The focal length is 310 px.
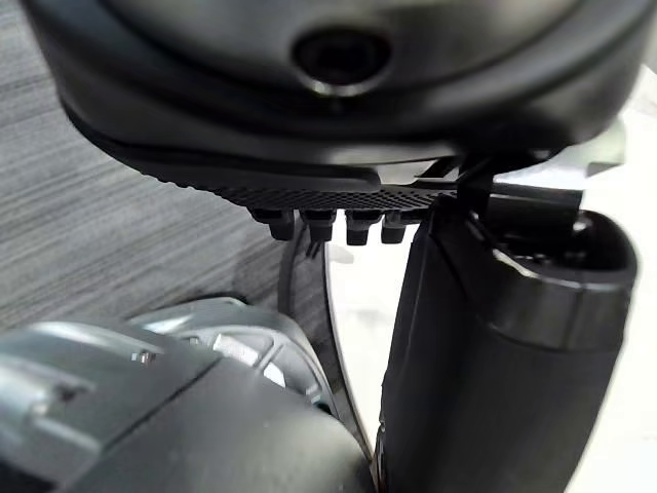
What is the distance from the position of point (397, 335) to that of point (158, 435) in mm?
64

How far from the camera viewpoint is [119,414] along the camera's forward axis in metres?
0.080

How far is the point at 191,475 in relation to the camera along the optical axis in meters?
0.069

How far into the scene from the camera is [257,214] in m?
0.109

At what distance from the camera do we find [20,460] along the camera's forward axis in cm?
6.0

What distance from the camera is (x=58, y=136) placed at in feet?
1.821

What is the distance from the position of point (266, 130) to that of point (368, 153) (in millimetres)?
18

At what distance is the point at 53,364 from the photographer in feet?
0.301

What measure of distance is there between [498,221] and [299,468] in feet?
0.253

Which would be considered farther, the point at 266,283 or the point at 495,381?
the point at 266,283

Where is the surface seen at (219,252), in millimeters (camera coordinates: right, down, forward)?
(-243, -25, 602)

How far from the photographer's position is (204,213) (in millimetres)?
604

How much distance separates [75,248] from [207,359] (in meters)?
0.602

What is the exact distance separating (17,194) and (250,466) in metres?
0.725

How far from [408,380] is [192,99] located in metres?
0.062

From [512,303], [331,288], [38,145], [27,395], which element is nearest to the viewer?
[512,303]

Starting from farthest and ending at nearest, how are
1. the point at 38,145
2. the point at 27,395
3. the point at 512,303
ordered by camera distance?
the point at 38,145
the point at 27,395
the point at 512,303

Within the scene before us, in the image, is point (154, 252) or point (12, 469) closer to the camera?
point (12, 469)

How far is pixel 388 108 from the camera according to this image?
0.152 ft

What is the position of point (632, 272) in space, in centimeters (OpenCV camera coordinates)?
(4.1, 0.1, 4.3)

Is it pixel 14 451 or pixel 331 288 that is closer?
pixel 14 451

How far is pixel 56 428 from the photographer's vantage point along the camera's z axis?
70mm

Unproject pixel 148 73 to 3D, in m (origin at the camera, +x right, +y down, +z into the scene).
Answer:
(-0.029, -0.028, 0.045)
